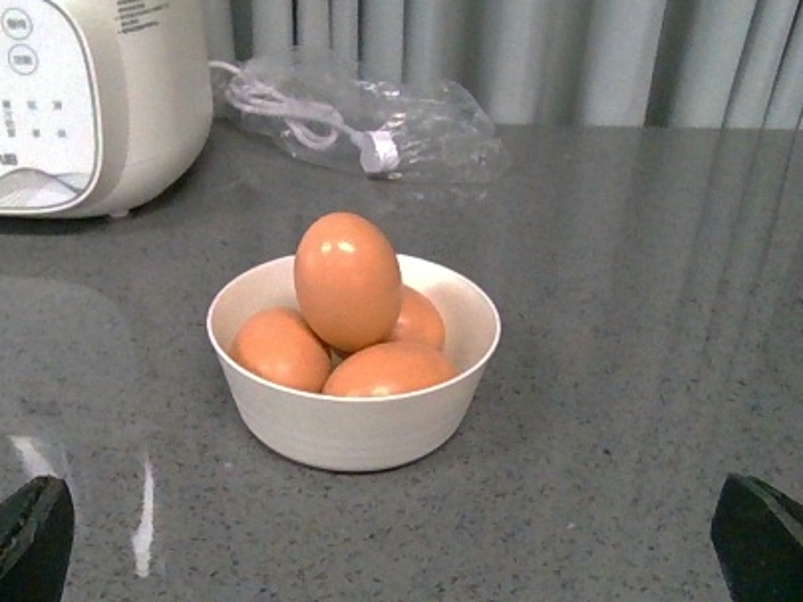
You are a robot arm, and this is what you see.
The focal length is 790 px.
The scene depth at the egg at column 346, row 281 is 30.1cm.
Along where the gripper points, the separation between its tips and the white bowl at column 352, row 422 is 15.2cm.
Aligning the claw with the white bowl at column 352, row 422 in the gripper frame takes 0.5cm right and 10.3cm down.
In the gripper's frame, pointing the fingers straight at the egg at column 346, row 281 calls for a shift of 0.4cm right and 6.7cm down.
